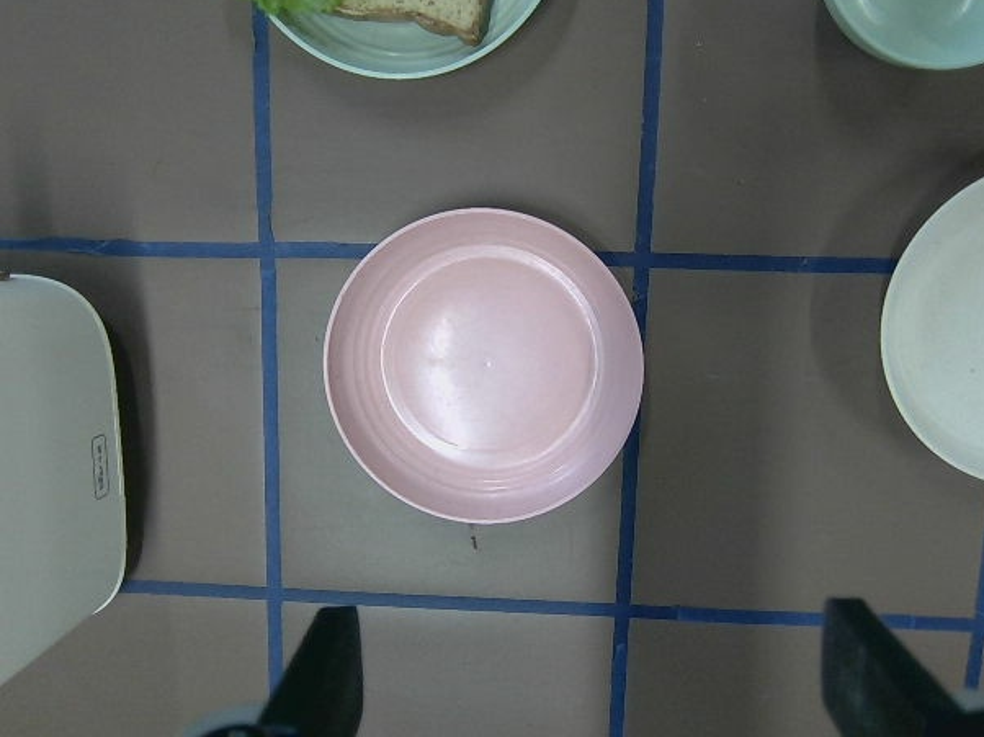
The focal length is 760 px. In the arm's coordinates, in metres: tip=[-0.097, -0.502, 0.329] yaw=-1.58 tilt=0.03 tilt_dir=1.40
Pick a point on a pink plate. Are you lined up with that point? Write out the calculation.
Pink plate: at (481, 363)
Where the gripper would land: (565, 379)
Error right in the image ≈ -0.055 m
Error up in the image ≈ 0.011 m
Image right, in the arm's axes = (cos(yaw), sin(yaw)) = (cos(-1.58), sin(-1.58)) = (-0.009, -1.000)
Image up, in the arm's axes = (-sin(yaw), cos(yaw)) = (1.000, -0.009)
Move = error right × image right + error up × image up = -0.055 × (-0.009, -1.000) + 0.011 × (1.000, -0.009) = (0.011, 0.055) m
New position = tip + move = (-0.097, -0.502) + (0.011, 0.055) = (-0.086, -0.447) m
Distance to move = √(0.011² + 0.055²) = 0.056 m
Lined up (within 0.02 m)? 0.056 ≥ 0.02, so no
